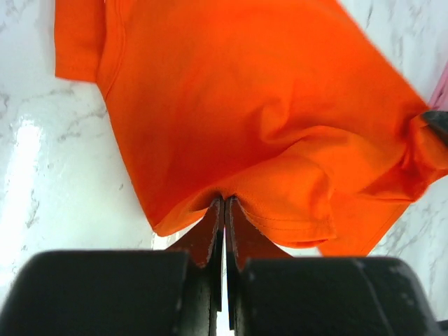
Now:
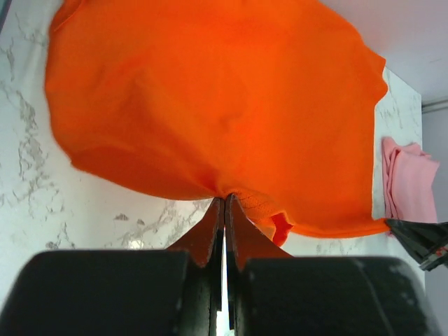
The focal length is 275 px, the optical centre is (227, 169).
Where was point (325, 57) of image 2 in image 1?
out of view
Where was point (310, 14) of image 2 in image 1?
out of view
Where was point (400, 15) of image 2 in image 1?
out of view
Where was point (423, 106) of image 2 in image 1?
out of view
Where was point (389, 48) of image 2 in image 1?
out of view
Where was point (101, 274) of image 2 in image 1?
on the gripper
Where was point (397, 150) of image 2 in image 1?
out of view
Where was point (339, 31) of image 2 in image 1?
out of view
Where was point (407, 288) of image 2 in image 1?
on the gripper
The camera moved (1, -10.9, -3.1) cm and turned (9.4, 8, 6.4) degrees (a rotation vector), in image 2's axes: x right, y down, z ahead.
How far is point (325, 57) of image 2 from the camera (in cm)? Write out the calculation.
In image 1: out of view, so can't triangulate
Depth ≈ 47.2 cm
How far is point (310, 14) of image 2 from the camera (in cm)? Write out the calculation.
In image 1: out of view, so can't triangulate
Depth ≈ 44.6 cm
